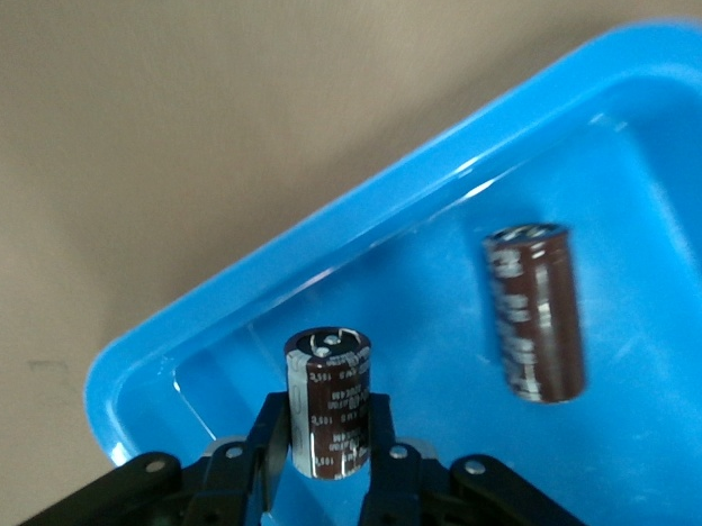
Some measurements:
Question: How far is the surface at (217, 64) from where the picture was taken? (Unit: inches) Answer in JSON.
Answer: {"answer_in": 7}

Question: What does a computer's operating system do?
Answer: It manages the computer's hardware and lets other programs run and share its resources.

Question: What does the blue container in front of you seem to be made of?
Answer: Smooth, glossy plastic.

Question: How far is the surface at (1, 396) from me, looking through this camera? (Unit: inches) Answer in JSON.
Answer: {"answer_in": 8}

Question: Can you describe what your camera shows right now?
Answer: I see a blue tray on a plain beige surface, with two brown cylindrical components that look like capacitors inside it. My black gripper fingers are on either side of the nearer one, while the other sits farther to the right.

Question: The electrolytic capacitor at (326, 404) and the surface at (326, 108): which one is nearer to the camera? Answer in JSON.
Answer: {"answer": "electrolytic capacitor at (326, 404)"}

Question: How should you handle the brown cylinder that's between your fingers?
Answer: Grip it gently around its sides, and avoid touching its terminals in case it holds a charge.

